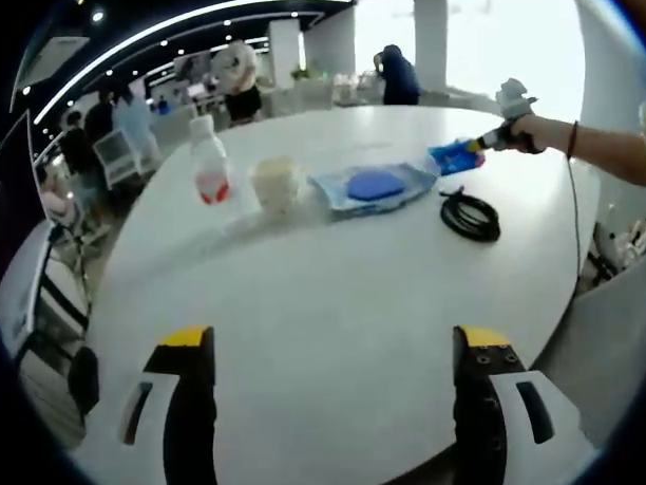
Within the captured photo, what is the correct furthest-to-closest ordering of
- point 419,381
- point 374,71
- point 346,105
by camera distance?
point 346,105
point 374,71
point 419,381

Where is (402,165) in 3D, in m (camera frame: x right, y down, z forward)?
(0.161, -0.156, 0.416)

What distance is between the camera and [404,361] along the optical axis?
173 mm

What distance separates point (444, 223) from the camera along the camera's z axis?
12.05 inches

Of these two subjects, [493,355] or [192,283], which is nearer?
[493,355]

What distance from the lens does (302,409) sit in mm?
150

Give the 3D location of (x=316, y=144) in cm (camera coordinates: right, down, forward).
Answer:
(-2.1, -27.4, 58.4)

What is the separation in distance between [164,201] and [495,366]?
0.605 m

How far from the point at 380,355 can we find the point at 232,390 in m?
0.141

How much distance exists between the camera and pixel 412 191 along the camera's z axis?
361mm

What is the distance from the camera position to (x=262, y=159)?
1.755 feet

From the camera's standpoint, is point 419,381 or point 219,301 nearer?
point 419,381

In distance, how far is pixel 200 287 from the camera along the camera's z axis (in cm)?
25.1

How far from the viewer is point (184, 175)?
53.1 cm

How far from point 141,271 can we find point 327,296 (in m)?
0.302

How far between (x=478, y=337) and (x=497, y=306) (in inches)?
6.80

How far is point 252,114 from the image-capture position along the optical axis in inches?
86.52

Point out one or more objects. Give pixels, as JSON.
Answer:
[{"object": "curved strip light", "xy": [186, 17]}]
